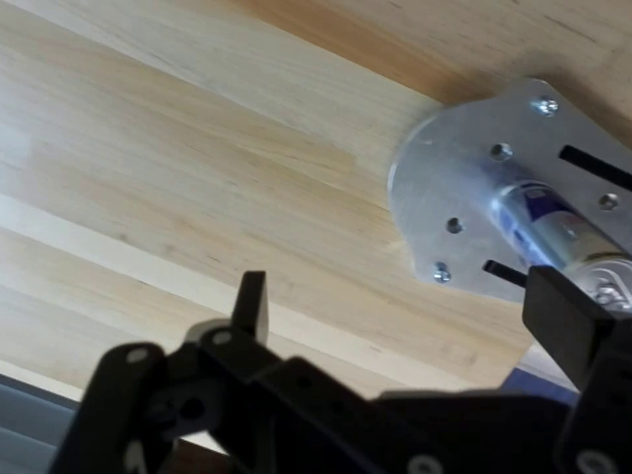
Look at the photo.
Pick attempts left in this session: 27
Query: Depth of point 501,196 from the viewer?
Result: about 39.2 centimetres
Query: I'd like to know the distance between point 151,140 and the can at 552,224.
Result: about 32.3 centimetres
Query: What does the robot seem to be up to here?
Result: Reaching for a can
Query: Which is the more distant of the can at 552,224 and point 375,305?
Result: point 375,305
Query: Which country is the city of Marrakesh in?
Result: Morocco
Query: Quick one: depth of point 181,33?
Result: about 37.8 centimetres
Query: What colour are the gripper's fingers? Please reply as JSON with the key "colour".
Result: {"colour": "black"}
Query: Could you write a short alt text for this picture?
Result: A black gripper hovers over a wooden surface near a shiny metal plate and a drink can.
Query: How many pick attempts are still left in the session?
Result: 27 pick attempts
